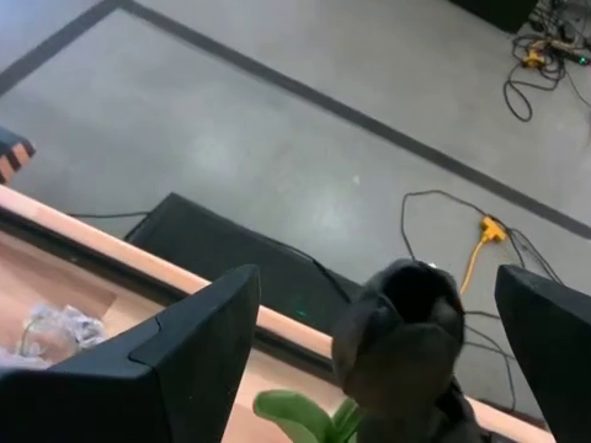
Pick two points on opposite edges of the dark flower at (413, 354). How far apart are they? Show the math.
Real size ≈ 3.3 cm
Endpoints: (332, 366), (461, 347)
Size in the image = √((461 − 332)² + (366 − 347)²) = 130 px
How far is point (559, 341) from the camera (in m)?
0.08
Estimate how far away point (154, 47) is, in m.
1.62
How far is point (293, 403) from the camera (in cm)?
13.5
